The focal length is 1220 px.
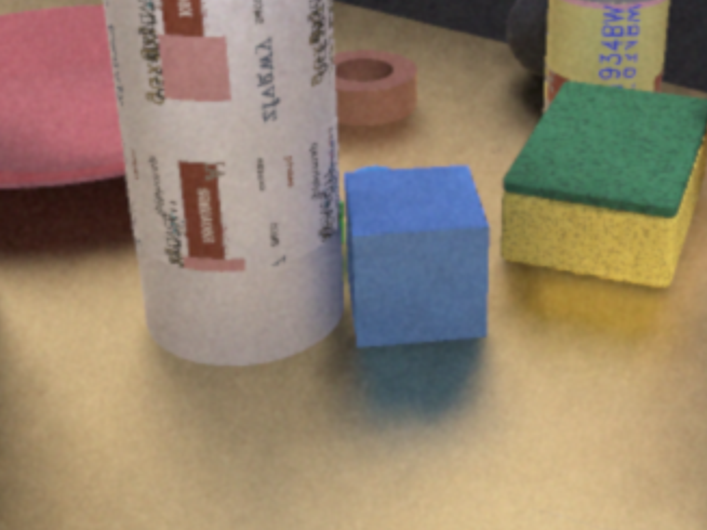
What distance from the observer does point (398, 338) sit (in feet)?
1.503

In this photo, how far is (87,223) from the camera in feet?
1.795

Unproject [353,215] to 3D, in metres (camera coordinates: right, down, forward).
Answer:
(0.000, -0.018, 0.445)

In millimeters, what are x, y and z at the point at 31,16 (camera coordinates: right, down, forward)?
(-184, -143, 716)

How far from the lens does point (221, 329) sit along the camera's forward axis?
44.6cm

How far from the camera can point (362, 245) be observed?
43.6 centimetres

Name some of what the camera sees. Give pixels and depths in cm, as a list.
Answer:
- cube (416, 256): 44.0 cm
- sponge (608, 182): 48.2 cm

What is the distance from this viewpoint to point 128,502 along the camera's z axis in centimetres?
39.5

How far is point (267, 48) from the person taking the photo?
0.394 metres

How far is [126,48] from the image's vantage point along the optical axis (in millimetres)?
402

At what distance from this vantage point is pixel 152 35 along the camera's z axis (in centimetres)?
39.2
